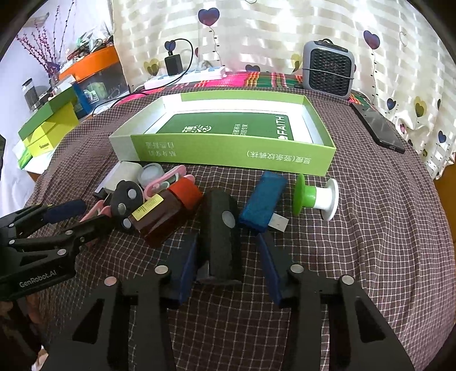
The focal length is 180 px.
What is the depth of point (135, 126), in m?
0.21
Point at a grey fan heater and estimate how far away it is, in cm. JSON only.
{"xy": [328, 64], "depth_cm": 24.3}
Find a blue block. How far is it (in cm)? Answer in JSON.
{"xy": [257, 213], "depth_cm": 12.4}
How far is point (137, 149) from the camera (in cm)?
16.9
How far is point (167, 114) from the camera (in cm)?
27.1
